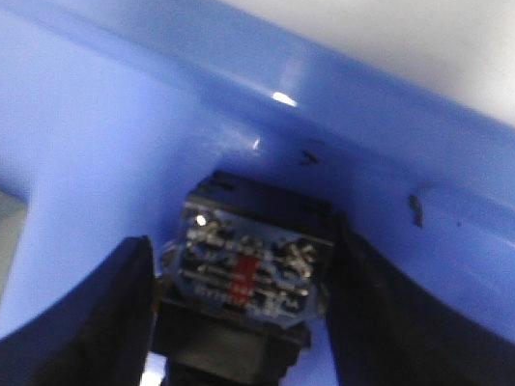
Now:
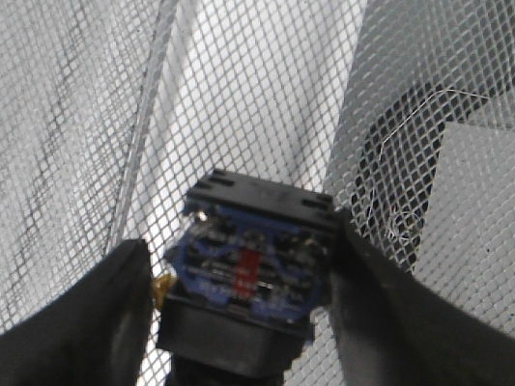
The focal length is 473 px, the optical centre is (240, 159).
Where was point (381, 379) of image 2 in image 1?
on the gripper
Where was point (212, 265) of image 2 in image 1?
moved
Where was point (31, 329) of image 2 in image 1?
on the gripper
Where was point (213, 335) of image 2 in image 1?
moved
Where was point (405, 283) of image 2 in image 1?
on the gripper
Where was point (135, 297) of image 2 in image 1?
on the gripper
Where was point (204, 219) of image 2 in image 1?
moved
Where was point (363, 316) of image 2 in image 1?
on the gripper
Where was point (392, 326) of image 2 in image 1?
on the gripper
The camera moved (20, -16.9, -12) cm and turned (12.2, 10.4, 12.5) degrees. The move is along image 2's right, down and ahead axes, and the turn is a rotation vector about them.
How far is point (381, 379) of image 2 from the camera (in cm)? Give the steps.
In image 1: it moves with the camera, so can't triangulate
Depth by eye ≈ 8.5 cm
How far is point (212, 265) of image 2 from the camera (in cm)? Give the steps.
In image 1: it moved, so can't triangulate
Depth by eye ≈ 10.5 cm
